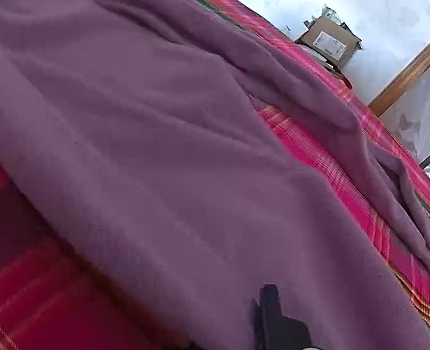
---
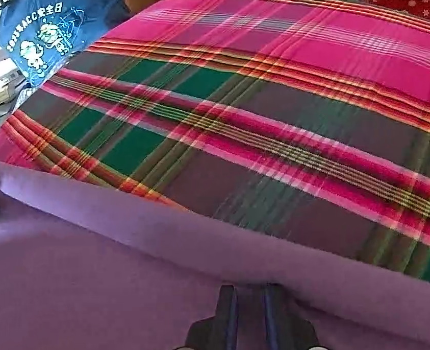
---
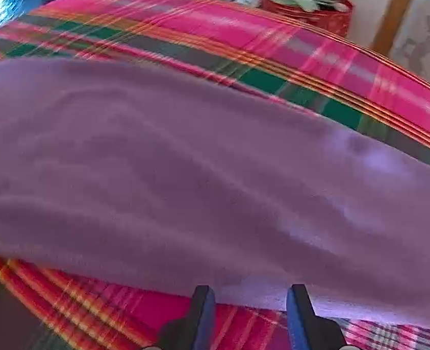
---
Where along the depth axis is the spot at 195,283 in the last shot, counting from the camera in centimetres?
Roughly 14.6 cm from the viewpoint.
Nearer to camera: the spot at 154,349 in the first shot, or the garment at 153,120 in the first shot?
The spot at 154,349 in the first shot is in front.
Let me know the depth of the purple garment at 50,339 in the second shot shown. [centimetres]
The depth is 12.6 cm.
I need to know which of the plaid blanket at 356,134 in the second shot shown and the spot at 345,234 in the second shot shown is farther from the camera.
The more distant is the plaid blanket at 356,134 in the second shot shown.
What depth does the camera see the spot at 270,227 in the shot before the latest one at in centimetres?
It's about 14.4 cm away.
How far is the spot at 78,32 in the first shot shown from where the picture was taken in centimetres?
It's 19.6 cm away.
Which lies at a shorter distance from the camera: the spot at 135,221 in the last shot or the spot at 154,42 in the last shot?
I'd say the spot at 135,221 in the last shot.
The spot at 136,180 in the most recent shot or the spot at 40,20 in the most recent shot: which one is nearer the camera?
Should be the spot at 136,180 in the most recent shot.
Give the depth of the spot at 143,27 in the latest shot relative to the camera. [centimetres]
34.2 cm or so.
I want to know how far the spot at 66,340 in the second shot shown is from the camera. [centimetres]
12.5 cm.
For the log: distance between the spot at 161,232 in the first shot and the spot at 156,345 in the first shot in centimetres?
~4.3 cm
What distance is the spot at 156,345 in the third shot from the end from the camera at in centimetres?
Its depth is about 10.2 cm.
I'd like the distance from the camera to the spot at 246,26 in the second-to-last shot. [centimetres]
The depth is 28.0 cm.
